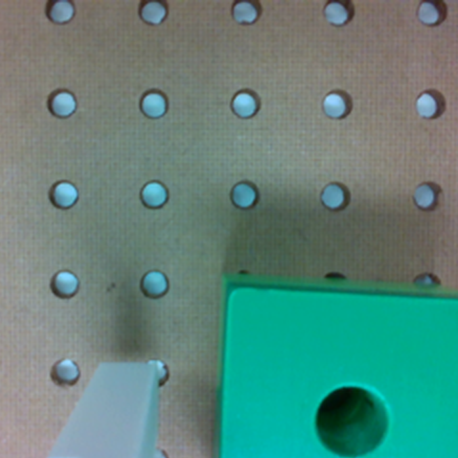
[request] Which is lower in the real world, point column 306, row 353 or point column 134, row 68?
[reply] point column 134, row 68
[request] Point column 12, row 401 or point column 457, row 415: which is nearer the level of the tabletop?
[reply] point column 12, row 401
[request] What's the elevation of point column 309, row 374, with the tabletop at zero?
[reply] 3.0 centimeters
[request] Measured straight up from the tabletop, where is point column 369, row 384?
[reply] 3.0 centimeters
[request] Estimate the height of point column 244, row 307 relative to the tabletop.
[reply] 3.0 centimeters
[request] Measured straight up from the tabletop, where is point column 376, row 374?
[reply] 3.0 centimeters
